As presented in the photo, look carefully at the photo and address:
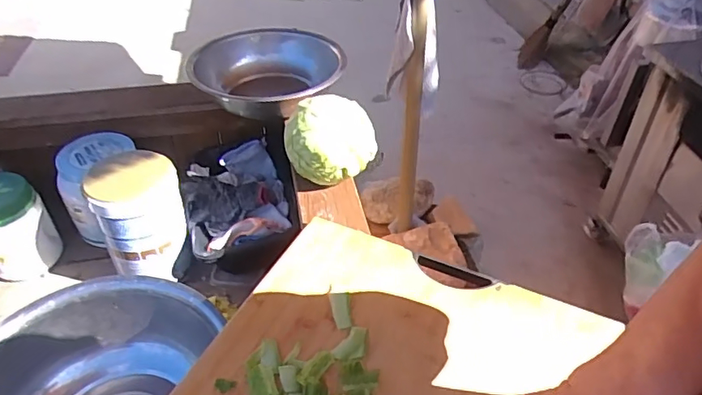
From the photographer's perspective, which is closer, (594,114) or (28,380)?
(28,380)

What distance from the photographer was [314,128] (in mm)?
653

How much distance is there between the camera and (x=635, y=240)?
3.917ft

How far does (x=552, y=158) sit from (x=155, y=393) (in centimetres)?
175.4

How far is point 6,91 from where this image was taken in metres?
2.31

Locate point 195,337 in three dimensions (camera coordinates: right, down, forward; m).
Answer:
(-0.195, 0.176, 0.660)

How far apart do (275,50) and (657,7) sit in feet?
4.53

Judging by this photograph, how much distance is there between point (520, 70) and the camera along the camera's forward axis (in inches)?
102.82

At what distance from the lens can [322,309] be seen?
1.771ft

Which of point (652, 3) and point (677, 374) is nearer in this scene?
point (677, 374)

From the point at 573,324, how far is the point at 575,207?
4.820 ft

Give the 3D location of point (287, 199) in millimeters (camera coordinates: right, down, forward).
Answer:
(-102, 3, 843)

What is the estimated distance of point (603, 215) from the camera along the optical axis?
166.9cm

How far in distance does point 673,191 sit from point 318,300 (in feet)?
3.77

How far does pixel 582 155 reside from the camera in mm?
1995

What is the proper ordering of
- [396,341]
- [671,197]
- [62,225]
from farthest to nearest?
[671,197]
[62,225]
[396,341]

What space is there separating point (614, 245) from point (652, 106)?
0.51 m

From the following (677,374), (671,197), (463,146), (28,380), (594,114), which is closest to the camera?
(677,374)

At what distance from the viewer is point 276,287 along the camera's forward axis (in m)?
0.56

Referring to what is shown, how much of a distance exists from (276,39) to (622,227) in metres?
1.19

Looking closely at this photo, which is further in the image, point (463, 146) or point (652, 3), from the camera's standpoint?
point (463, 146)

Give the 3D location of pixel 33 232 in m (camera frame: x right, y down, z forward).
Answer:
(-0.490, 0.054, 0.811)

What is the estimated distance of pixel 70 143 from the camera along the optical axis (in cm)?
85.0
